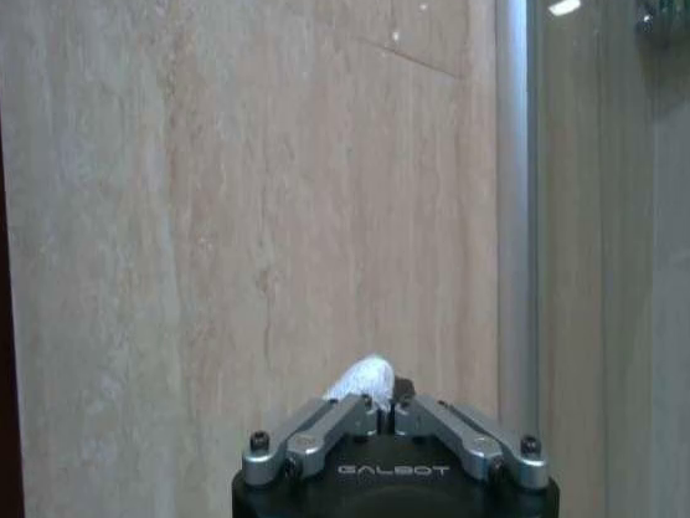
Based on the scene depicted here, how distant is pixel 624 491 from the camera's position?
17.37 inches

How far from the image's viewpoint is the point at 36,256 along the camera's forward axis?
22.3 cm

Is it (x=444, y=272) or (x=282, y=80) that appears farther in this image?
(x=444, y=272)

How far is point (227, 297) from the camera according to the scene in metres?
0.290

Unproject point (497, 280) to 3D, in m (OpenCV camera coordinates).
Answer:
(0.196, 0.020, 0.513)

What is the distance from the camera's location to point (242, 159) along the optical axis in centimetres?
29.5

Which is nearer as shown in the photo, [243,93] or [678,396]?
[243,93]

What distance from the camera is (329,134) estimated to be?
0.343 m

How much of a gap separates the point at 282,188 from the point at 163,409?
0.467 ft

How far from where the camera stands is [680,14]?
0.410m

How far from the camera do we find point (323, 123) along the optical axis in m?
0.339

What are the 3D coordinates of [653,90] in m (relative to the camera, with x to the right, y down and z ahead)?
(0.332, -0.136, 0.419)

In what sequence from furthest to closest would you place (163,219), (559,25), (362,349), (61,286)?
(559,25) > (362,349) > (163,219) > (61,286)

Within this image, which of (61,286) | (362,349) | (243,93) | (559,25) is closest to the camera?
(61,286)

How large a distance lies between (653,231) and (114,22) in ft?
1.680

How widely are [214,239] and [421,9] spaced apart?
0.283 m

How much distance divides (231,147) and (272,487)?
0.212m

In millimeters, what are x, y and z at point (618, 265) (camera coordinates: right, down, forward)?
(310, 5, 444)

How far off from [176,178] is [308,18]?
147 mm

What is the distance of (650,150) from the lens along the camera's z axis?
0.423m

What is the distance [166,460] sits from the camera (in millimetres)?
267

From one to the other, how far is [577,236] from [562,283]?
4.6 cm
